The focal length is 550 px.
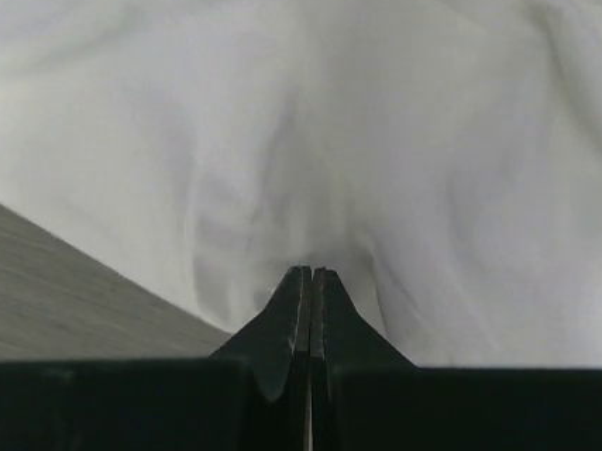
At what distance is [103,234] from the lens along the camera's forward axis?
15.8 centimetres

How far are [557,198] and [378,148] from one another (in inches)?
1.92

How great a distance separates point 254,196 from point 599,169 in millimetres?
90

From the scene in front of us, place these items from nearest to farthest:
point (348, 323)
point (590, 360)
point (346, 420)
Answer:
point (346, 420) → point (348, 323) → point (590, 360)

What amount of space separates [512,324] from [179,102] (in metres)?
0.110

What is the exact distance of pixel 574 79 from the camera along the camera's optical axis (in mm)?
133

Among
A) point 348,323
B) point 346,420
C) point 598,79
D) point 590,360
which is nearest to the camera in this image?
point 346,420

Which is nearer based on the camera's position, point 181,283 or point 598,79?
point 598,79

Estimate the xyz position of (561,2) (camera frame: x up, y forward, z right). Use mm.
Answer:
(55, 131, 64)

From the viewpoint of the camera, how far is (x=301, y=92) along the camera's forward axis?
14.1 centimetres

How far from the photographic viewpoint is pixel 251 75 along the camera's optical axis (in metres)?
0.141

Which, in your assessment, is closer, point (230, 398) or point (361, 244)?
point (230, 398)

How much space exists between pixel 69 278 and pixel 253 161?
6.8 centimetres

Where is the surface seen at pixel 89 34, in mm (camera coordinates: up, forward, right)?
(49, 141, -54)

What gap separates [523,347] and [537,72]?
0.076 metres

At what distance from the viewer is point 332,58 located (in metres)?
0.139

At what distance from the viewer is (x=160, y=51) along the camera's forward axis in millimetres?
142

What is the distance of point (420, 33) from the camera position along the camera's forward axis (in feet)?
0.448

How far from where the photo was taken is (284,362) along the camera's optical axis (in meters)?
0.083

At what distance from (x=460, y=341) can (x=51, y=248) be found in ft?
0.399

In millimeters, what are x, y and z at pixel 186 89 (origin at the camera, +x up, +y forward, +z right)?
(35, 143, -29)

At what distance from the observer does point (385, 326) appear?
159mm

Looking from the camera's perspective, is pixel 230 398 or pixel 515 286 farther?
pixel 515 286
